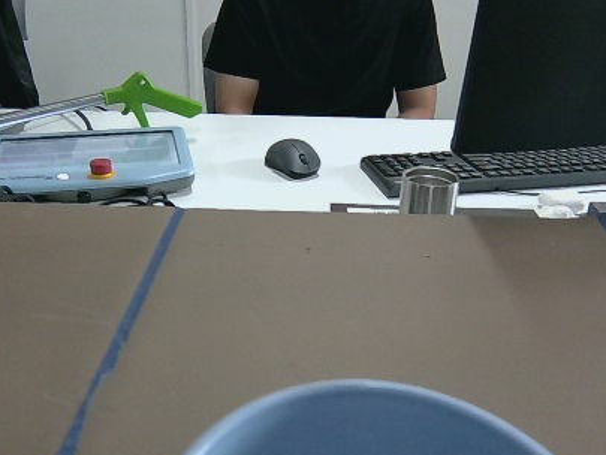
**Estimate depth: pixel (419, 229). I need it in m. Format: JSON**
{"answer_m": 0.627}

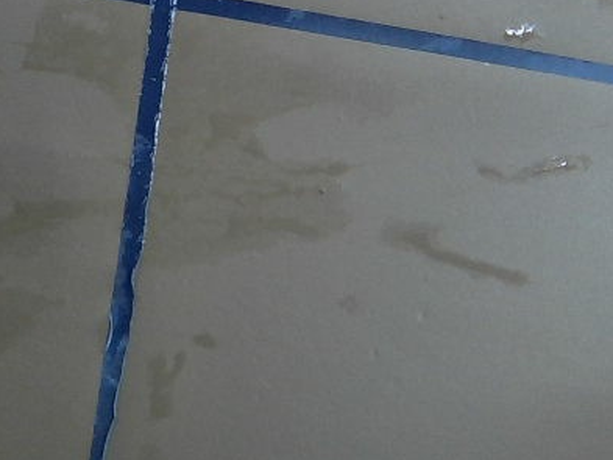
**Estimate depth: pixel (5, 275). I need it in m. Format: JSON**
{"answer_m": 0.308}

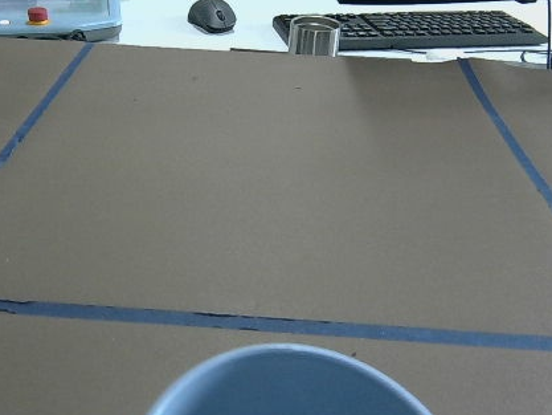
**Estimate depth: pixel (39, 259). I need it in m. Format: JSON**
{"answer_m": 0.351}

